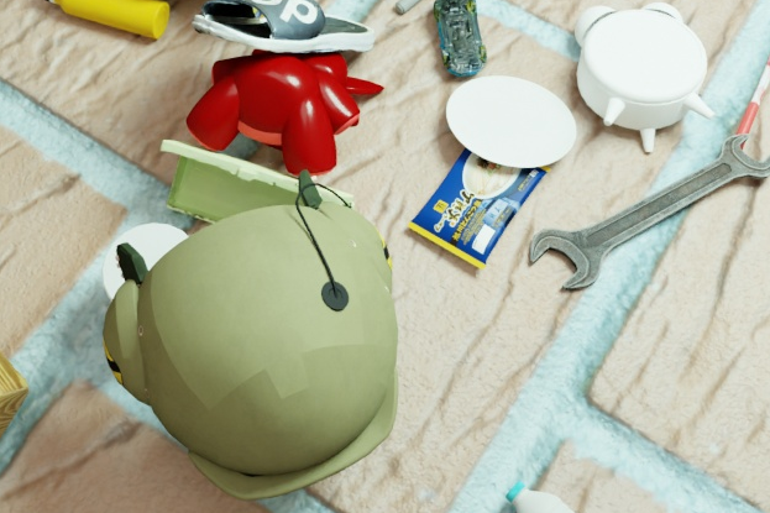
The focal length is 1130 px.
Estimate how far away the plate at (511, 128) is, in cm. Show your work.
Edges: (446, 106), (577, 134)
Actual size ≈ 14.0 cm
Size in the image = √((577 - 446)² + (134 - 106)²) = 134 px
Depth = focal length × actual size / size in the image = 1130 × 14.0 / 134 = 118.1 cm
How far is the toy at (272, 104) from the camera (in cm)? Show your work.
Edges: (186, 118), (359, 116)
Actual size ≈ 17.7 cm
Size in the image = √((359 - 186)² + (118 - 116)²) = 173 px
Depth = focal length × actual size / size in the image = 1130 × 17.7 / 173 = 115.6 cm
